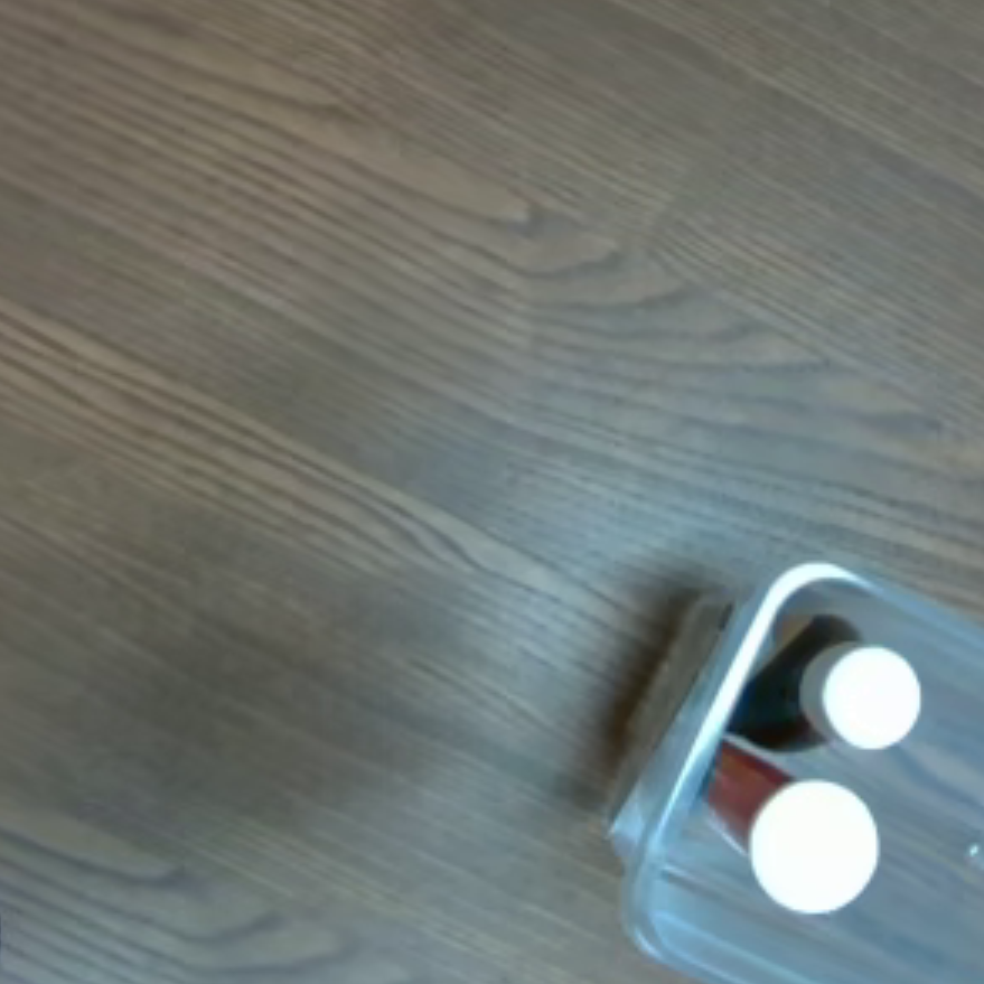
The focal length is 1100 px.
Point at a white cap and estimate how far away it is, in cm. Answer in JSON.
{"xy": [817, 834], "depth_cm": 28.4}
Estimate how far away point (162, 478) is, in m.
0.403
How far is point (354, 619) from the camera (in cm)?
41.0
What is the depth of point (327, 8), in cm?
41.3
